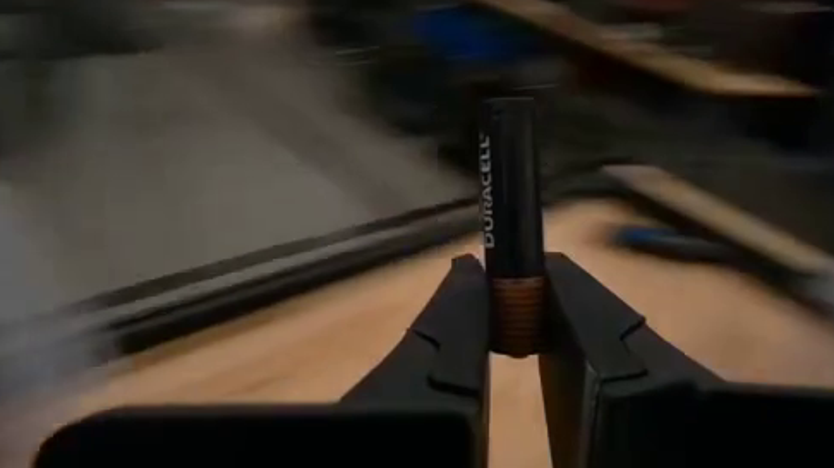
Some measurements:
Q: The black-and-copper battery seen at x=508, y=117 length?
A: About 1.7 in
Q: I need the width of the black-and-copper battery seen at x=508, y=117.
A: About 0.4 in
